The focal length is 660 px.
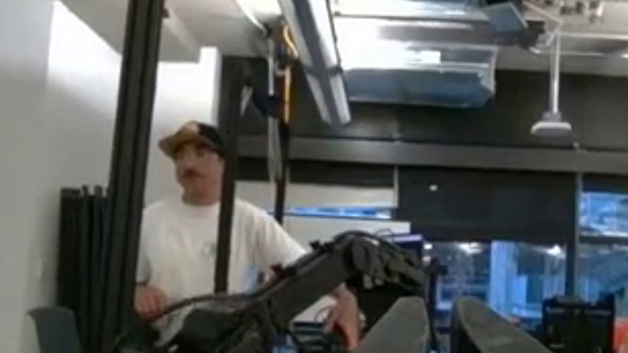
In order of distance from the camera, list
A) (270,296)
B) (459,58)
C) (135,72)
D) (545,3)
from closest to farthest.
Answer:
(270,296)
(135,72)
(545,3)
(459,58)

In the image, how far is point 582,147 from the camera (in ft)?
15.403

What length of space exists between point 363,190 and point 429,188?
0.475 metres

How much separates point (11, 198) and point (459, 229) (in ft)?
9.357

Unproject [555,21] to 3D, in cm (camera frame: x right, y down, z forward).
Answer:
(135.1, -86.5, 365.2)

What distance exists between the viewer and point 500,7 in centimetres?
345.3

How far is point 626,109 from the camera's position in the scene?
4706mm

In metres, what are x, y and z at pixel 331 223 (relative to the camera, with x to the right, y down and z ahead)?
(0.137, 0.343, 4.862)

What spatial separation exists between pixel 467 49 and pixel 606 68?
128.8 cm

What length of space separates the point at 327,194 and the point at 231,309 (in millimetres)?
4295

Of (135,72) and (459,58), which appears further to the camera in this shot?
(459,58)

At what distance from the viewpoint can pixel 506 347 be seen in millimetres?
82

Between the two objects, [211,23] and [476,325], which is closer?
[476,325]

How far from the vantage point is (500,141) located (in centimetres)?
478.4

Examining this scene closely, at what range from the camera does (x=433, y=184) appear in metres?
4.790

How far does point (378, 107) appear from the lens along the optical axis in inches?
194.33

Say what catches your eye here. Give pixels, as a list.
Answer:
- person (204,245)

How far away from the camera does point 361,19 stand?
3774 mm
